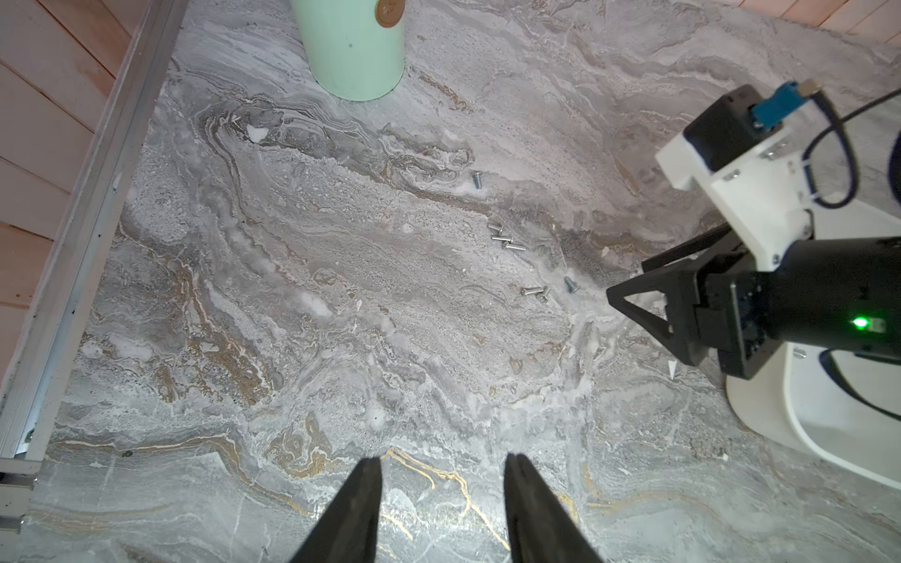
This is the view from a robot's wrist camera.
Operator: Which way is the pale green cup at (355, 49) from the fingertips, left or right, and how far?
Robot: 0.080 meters left, roughly.
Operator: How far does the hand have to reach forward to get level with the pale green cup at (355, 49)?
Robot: Estimated 0.287 meters.
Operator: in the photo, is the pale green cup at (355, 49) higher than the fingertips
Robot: Yes.
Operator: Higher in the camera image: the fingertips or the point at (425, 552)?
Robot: In the camera image, the fingertips appear higher than the point at (425, 552).
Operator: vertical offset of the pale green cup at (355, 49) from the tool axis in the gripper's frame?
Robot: Move the gripper 0.140 meters up.
